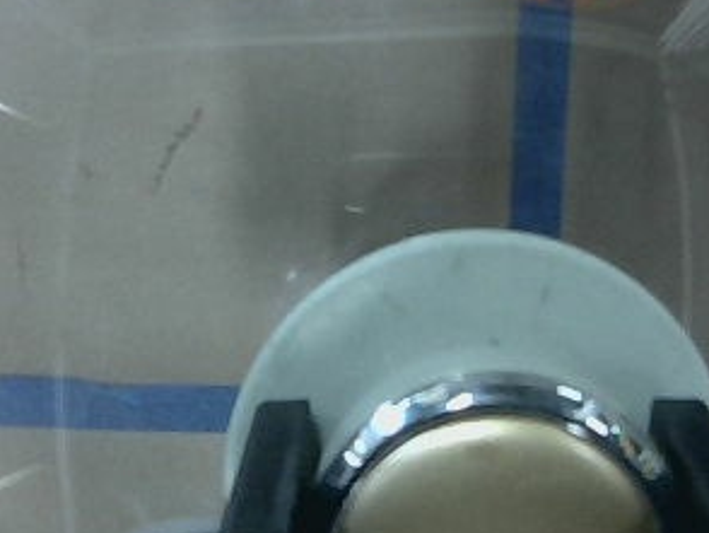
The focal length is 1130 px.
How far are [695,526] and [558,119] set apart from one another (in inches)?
3.88

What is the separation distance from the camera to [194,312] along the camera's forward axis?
22.5 cm

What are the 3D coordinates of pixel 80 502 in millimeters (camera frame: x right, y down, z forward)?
(-56, 48, 236)

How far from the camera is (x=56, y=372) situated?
0.230 meters

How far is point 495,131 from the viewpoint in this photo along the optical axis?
21.4 cm

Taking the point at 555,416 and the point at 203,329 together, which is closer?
the point at 555,416

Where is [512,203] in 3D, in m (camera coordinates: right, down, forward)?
(0.030, -0.012, 0.216)

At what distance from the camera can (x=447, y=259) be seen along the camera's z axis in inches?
6.08

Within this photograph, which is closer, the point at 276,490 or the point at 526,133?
the point at 276,490

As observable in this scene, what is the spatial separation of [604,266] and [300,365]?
4.4 centimetres

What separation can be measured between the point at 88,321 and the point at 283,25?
0.231 feet

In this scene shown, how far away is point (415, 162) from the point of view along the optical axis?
216 mm

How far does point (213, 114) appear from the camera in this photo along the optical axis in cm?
21.7

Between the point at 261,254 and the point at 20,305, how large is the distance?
4.9 cm

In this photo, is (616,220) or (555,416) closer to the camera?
(555,416)

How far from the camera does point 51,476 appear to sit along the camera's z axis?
0.771 feet

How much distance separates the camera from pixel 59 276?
0.738 ft

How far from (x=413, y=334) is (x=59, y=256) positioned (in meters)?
0.100

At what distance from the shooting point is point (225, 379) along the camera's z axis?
228 millimetres

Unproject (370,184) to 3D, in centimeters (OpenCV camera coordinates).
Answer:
(0.3, -1.6, 21.7)
